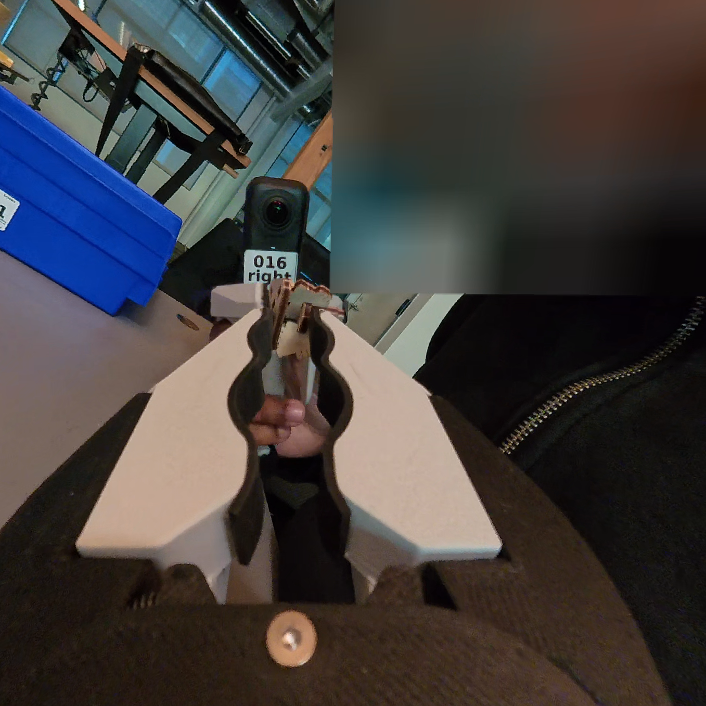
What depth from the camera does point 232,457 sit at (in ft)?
0.251

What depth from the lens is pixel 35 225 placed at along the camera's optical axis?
1.076ft

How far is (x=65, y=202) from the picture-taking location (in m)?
0.327

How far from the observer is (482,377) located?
0.255m

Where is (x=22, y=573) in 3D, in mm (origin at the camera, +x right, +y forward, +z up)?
(-48, 54, -32)

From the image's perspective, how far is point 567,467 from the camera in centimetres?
18.7

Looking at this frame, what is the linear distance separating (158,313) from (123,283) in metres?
0.123

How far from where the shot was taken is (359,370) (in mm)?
104

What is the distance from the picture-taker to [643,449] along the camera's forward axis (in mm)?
179

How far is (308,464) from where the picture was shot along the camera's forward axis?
12.17 inches

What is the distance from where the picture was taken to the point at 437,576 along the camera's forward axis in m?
0.064

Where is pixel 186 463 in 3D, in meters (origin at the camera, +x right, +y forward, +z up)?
(-0.031, 0.074, -0.021)

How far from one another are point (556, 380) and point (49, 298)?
370 millimetres

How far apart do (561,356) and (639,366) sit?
0.034 m

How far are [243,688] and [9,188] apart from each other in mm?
418

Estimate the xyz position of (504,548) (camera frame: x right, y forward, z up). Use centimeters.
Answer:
(2.3, 6.8, -3.0)
